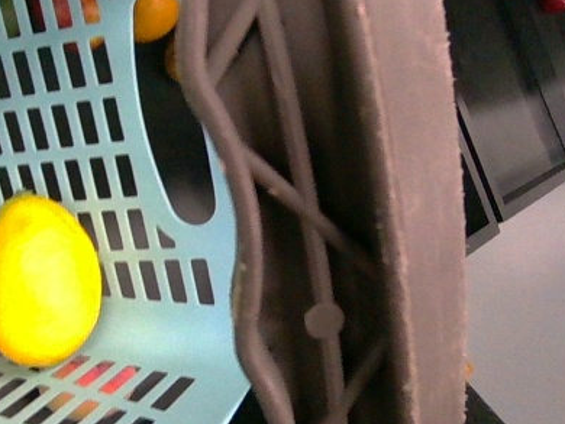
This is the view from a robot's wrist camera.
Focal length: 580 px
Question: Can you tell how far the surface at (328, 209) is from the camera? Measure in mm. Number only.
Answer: 69

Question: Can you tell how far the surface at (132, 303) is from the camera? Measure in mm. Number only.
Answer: 298

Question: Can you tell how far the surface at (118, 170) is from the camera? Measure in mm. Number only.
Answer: 280

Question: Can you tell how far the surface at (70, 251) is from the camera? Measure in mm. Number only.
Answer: 277

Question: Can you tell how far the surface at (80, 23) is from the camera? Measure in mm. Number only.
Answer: 262

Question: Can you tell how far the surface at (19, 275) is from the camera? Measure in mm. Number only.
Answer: 262

